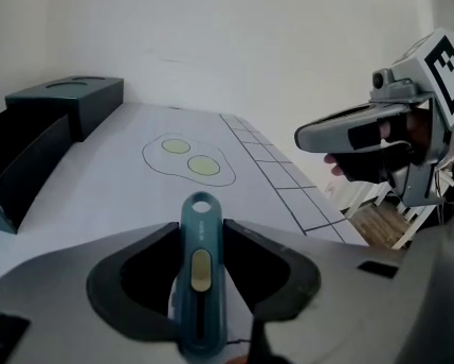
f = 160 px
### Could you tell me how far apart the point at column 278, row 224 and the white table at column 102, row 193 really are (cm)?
About 18.2 centimeters, straight-line.

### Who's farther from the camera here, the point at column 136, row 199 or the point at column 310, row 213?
It's the point at column 310, row 213.

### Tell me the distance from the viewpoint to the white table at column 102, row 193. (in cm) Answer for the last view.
Roughly 12.7 centimeters.

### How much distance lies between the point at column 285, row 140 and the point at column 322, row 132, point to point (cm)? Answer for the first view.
It comes to 47.5 centimeters.

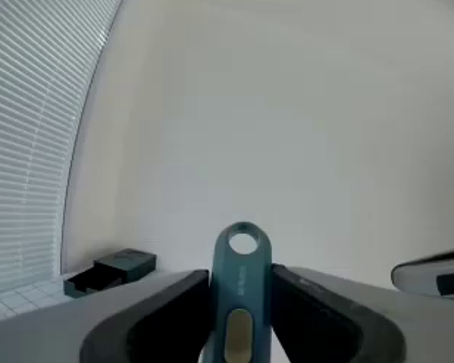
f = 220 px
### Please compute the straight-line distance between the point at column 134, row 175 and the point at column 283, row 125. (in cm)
I get 66.5 centimeters.

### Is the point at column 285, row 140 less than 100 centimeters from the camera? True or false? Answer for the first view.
True.

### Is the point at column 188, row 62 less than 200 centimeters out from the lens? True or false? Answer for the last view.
True.

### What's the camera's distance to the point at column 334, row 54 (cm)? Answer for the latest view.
Roughly 85.0 centimeters from the viewpoint.

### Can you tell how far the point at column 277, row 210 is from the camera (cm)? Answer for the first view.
Somewhere near 18.8 centimeters.

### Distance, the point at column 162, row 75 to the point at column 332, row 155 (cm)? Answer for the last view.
Just about 83.5 centimeters.

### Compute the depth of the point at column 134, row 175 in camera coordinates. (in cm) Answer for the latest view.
Roughly 92.7 centimeters.

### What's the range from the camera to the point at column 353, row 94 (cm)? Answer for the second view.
Maybe 82.8 centimeters.

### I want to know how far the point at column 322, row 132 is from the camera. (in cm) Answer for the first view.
Roughly 13.1 centimeters.

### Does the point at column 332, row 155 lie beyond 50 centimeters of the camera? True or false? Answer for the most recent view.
True.

